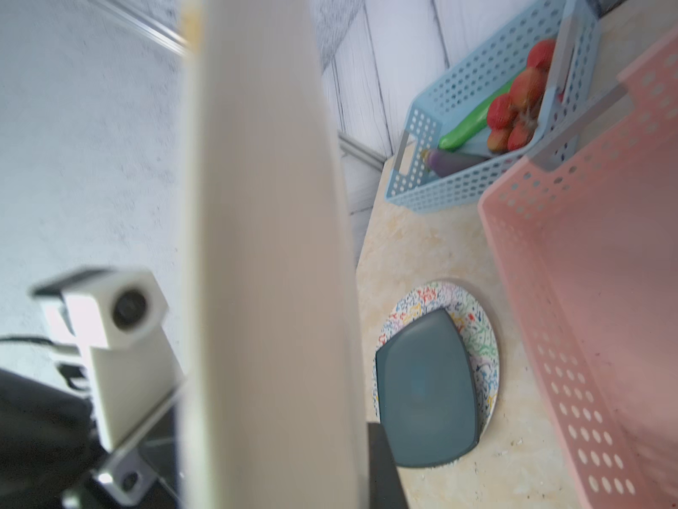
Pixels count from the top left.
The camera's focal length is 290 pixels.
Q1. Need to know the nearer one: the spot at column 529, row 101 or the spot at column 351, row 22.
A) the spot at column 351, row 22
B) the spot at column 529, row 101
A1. B

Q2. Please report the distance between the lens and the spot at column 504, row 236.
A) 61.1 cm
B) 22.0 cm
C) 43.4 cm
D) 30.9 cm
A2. D

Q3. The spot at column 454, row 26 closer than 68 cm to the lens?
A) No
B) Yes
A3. B

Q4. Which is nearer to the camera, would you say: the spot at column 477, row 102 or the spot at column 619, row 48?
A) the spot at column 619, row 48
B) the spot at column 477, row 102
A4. A

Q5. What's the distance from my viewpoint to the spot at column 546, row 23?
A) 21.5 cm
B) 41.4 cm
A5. B

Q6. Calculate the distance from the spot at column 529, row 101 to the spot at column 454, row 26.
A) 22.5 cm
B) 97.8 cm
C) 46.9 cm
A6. A

